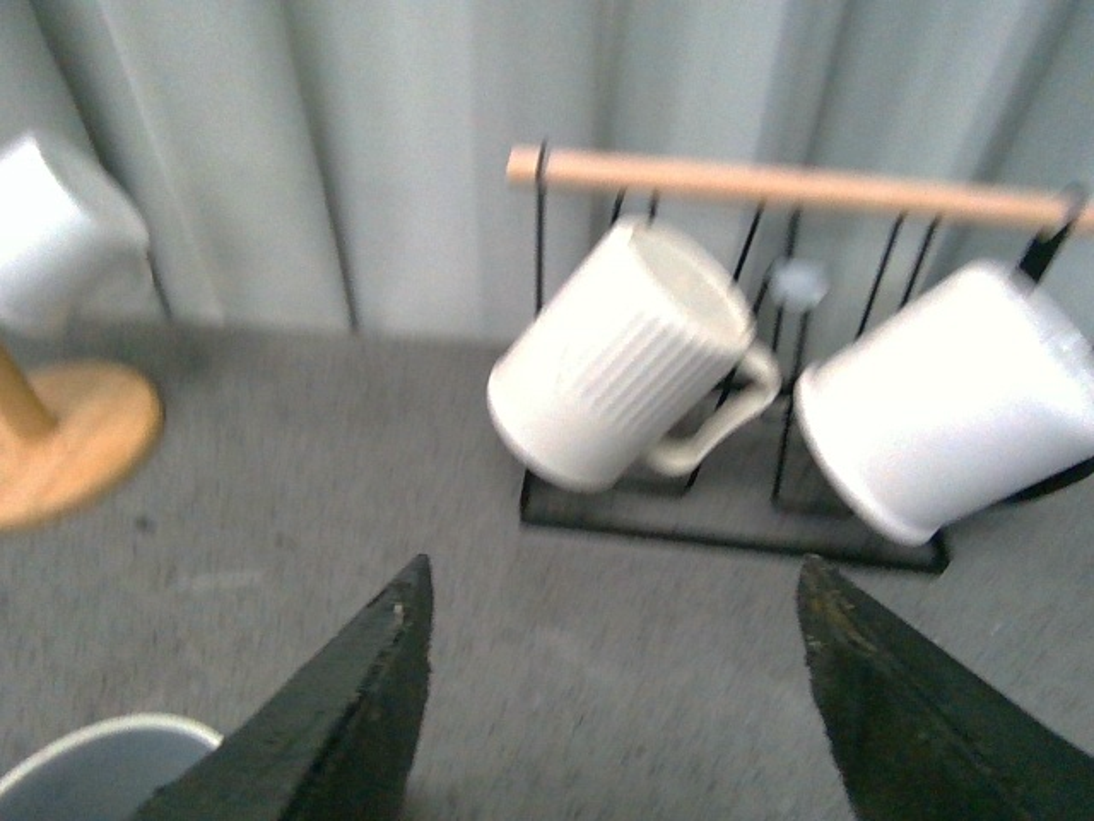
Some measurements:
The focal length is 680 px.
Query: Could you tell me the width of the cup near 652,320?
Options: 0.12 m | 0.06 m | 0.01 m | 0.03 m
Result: 0.12 m
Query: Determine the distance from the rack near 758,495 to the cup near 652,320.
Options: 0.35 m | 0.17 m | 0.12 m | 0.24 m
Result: 0.17 m
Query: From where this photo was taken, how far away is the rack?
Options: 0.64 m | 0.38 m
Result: 0.38 m
